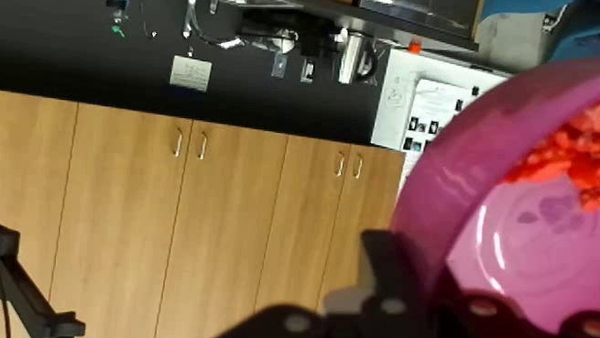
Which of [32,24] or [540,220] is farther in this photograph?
[32,24]

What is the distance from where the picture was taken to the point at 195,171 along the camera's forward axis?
94.82 inches

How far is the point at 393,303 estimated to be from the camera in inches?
4.98

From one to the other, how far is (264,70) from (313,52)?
0.686 feet

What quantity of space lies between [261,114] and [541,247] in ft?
8.35

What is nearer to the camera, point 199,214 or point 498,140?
point 498,140

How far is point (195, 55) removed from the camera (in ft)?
8.30

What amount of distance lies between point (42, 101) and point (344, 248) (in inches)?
54.44

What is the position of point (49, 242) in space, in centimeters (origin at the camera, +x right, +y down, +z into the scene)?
(-81.6, 23.9, 216.0)

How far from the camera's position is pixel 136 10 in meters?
2.37

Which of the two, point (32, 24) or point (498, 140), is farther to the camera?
point (32, 24)

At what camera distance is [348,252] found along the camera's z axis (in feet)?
9.47

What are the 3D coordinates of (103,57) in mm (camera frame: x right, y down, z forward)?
(-687, -389, 2340)

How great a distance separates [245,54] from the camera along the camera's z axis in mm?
2639

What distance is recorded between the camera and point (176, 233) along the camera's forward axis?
240.8 cm

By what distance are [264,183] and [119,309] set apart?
70.9 centimetres

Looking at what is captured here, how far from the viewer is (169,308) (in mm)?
2450

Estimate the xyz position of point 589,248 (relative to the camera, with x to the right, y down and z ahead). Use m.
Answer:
(0.089, 0.025, 0.209)

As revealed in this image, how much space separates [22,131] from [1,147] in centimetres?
8.0

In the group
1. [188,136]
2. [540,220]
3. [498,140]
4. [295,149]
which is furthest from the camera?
[295,149]

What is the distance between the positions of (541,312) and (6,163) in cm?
207.8

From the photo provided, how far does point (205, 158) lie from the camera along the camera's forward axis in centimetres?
242.4

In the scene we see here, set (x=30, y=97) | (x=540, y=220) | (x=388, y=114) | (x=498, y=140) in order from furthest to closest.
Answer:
(x=388, y=114)
(x=30, y=97)
(x=540, y=220)
(x=498, y=140)
